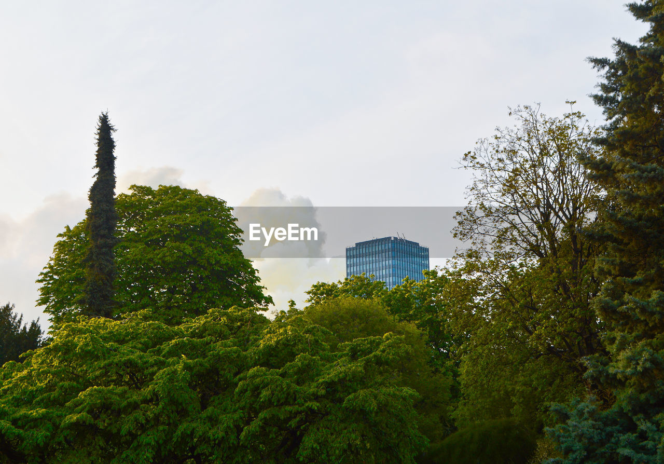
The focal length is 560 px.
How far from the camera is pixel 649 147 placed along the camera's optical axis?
19844mm

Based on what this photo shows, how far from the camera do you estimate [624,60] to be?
21.8 m

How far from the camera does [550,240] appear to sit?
2486cm

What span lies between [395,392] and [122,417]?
7424mm

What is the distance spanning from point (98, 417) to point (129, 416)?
1264mm

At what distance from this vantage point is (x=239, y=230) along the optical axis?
126 ft

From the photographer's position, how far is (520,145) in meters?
26.2

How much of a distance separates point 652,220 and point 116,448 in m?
17.9

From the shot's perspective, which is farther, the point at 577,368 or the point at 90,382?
the point at 577,368

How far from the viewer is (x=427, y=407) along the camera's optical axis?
3169 cm

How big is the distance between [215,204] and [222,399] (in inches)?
897

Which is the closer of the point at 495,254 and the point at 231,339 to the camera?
the point at 231,339

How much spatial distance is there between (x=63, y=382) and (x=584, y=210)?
68.4 ft

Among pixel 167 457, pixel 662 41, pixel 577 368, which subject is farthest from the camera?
pixel 577 368

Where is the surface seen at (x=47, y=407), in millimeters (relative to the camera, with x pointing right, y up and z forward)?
(-7686, -4752, 15148)

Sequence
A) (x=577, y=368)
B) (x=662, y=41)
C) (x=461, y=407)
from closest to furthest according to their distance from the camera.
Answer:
(x=662, y=41) < (x=577, y=368) < (x=461, y=407)

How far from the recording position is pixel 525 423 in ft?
80.6

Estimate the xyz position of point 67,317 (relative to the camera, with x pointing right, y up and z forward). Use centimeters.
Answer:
(-1497, -482, 3164)

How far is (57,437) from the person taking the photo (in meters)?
14.0

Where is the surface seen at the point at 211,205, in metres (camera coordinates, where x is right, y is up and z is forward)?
(-8.01, 1.74, 37.19)

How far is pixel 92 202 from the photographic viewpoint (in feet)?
117

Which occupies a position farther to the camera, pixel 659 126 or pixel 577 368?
pixel 577 368

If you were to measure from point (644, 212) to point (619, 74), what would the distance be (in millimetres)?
7335
